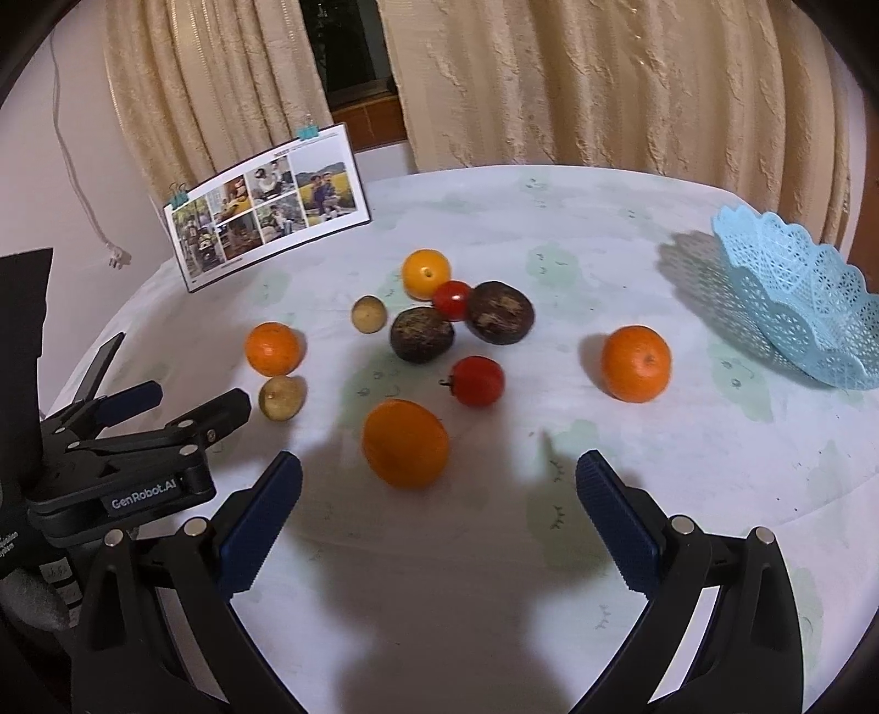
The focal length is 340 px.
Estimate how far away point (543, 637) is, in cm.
9.1
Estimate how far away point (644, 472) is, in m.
0.128
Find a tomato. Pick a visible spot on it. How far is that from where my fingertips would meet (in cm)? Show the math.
Where the fingertips would meet: pixel (438, 453), depth ≈ 12.9 cm
Tomato: pixel (477, 380), depth ≈ 16.3 cm
Forward = object depth − fingertip depth = 16.3 − 12.9 = 3.4 cm
Right of the fingertips ≈ 1.9 cm
Down from the fingertips ≈ -2.7 cm
Distance = √(forward² + right² + down²) = √(3.4² + 1.9² + (-2.7)²) = 4.7 cm
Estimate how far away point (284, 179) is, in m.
0.365
